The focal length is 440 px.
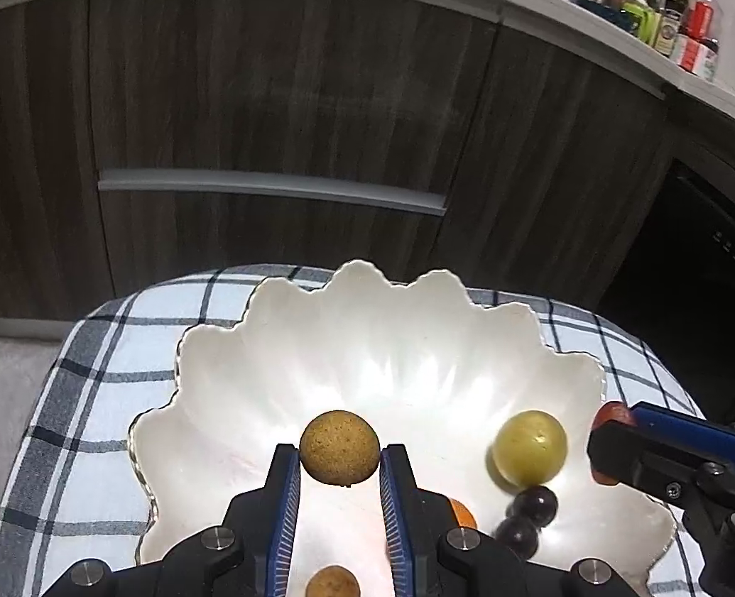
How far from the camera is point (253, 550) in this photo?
0.072 m

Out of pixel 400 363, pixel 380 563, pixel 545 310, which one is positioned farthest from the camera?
pixel 545 310

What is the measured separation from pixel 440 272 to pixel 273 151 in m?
0.434

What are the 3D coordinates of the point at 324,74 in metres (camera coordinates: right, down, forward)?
(-0.055, -0.321, 0.562)

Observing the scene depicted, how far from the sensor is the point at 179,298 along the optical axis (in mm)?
321

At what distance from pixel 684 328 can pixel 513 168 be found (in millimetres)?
406

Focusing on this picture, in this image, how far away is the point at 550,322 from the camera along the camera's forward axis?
0.397 m

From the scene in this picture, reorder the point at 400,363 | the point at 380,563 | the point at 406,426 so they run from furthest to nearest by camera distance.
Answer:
1. the point at 400,363
2. the point at 406,426
3. the point at 380,563

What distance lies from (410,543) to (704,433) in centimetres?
11.4

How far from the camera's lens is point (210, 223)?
68.4cm

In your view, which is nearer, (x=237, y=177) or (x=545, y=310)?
(x=545, y=310)

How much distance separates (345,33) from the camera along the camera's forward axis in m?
0.526

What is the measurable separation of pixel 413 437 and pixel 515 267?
24.93 inches

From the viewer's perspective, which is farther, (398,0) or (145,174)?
(145,174)

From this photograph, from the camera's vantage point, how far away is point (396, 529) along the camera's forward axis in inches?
3.24

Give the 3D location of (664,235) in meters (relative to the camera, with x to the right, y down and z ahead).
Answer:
(0.548, -0.132, 0.666)

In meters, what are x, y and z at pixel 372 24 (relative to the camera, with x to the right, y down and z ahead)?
(0.013, -0.383, 0.521)

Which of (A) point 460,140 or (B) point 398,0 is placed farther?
(A) point 460,140

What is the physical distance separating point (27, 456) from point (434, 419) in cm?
25.9

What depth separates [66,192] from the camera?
0.596m

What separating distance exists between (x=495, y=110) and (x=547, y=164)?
14.2 centimetres

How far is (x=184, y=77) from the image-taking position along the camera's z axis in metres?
0.528

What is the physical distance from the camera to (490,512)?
23.0 centimetres
